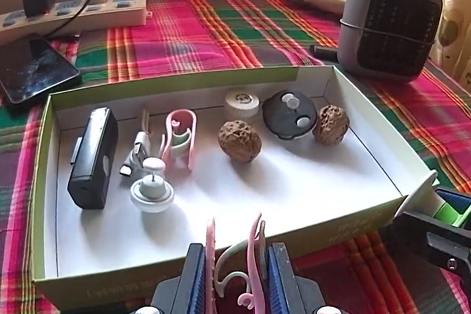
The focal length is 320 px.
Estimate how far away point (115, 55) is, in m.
0.31
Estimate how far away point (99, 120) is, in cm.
19.6
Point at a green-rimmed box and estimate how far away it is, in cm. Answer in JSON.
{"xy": [318, 196], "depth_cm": 21.2}
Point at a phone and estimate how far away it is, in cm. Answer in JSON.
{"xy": [28, 69], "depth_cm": 26.7}
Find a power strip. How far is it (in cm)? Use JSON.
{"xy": [121, 10], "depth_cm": 35.3}
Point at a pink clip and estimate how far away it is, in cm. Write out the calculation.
Pixel: (179, 140)
Edges: (162, 137), (194, 140)
Apparent span = sqrt((194 - 162)^2 + (140 - 137)^2) = 32 px
Physical span: about 2.2 cm
Distance from the camera = focal length * physical span / apparent span = 320 * 2.2 / 32 = 22.0 cm
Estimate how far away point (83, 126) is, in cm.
22.9
